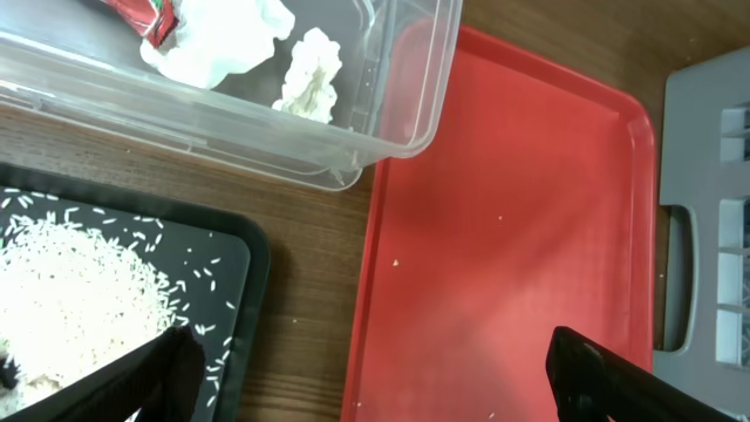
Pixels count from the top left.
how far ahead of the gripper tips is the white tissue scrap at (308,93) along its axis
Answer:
19.5 cm.
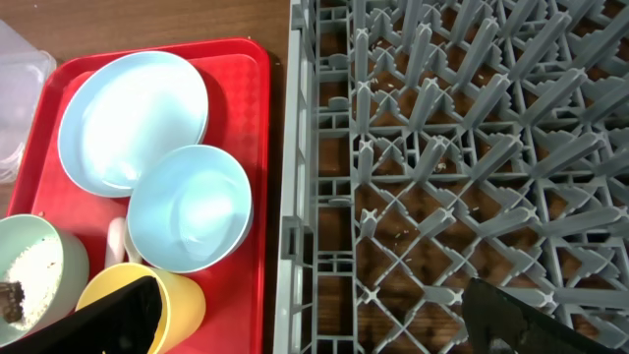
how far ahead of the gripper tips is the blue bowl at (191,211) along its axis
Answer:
21.3 cm.
